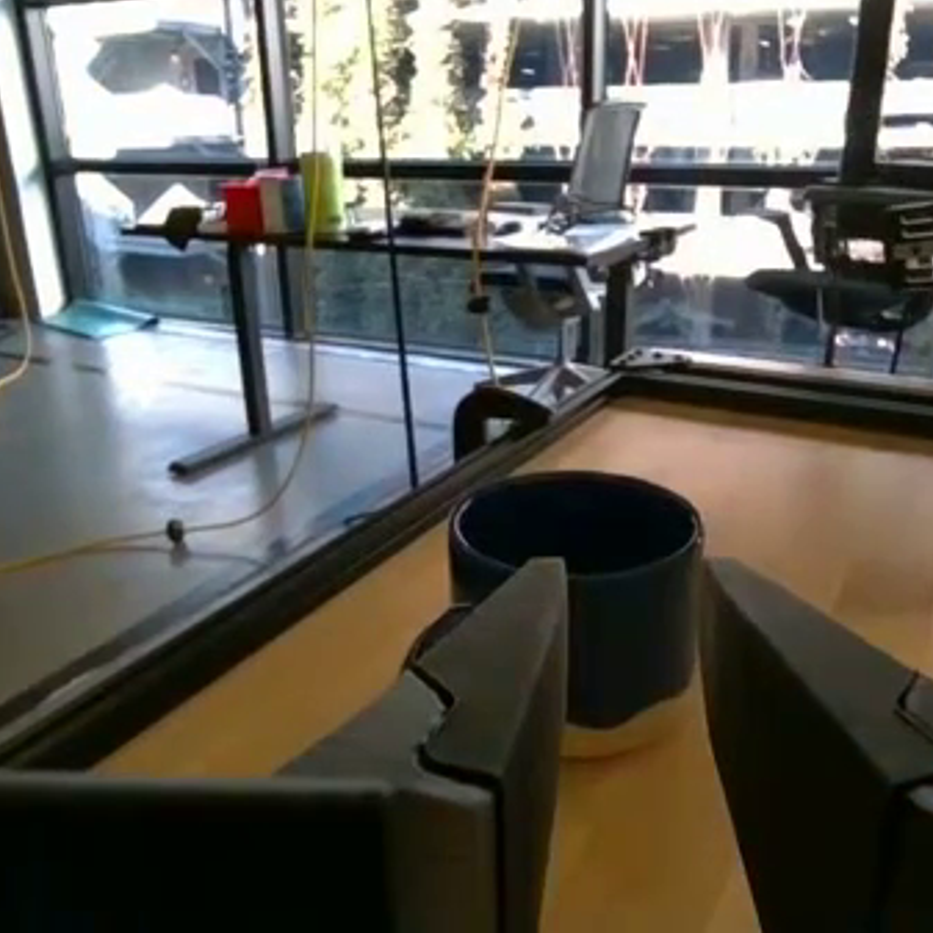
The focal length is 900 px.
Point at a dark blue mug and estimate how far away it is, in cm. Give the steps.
Pixel: (599, 519)
Edges: (575, 474), (575, 754)
Apparent span = 754 - 474 = 280 px
True span ≈ 12.9 cm
Distance = focal length · true span / apparent span = 900 · 12.9 / 280 = 41.5 cm
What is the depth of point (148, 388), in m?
3.69
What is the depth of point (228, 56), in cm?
377.3
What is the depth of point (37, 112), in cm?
420.2
